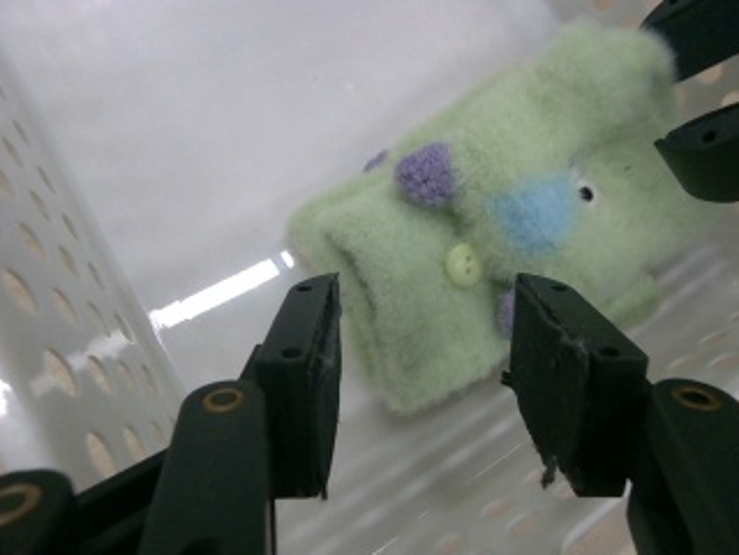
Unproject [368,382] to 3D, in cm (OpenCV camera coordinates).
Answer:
(0.0, 3.3, 15.6)

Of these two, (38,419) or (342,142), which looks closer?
(38,419)

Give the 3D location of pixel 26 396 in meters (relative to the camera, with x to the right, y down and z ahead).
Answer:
(-0.048, 0.017, 0.072)

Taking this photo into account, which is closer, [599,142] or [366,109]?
[599,142]

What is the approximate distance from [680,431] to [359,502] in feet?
0.361

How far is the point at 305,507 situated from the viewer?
14.4 centimetres

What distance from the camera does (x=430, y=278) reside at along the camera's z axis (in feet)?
0.413

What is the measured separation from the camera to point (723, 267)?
0.185m

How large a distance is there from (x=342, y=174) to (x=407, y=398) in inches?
3.16

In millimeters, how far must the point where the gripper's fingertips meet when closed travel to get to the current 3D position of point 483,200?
32

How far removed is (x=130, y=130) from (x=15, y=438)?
0.392 ft

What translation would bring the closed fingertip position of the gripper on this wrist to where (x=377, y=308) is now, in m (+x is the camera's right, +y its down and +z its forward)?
(-0.012, 0.000, 0.012)

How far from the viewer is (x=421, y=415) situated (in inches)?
6.13

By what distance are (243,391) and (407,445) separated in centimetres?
9.4

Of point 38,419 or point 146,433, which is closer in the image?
point 38,419

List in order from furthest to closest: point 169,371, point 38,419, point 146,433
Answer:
point 169,371
point 146,433
point 38,419

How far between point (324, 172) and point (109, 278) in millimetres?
73

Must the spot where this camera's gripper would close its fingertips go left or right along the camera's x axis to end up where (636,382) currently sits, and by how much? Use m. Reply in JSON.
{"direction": "right", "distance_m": 0.021}

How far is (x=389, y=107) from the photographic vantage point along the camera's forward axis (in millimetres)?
179

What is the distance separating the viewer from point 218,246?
159 millimetres

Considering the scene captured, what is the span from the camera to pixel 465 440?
0.512ft

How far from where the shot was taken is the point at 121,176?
0.158 meters

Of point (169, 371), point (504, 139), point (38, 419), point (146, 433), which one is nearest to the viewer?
point (38, 419)

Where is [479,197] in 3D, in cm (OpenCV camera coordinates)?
(2.7, -2.0, 12.4)

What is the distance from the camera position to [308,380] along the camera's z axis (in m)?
0.073

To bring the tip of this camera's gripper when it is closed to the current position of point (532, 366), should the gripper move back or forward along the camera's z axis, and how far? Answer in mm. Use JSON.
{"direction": "back", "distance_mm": 29}

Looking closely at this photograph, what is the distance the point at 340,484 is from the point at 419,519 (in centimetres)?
2.6
